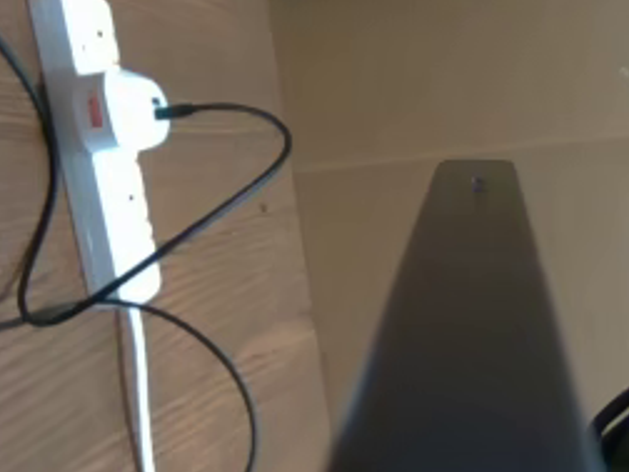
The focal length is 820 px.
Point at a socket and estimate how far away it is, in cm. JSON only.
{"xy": [96, 93], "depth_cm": 49.3}
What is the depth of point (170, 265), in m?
0.65
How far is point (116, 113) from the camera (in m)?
0.50
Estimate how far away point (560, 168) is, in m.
0.94
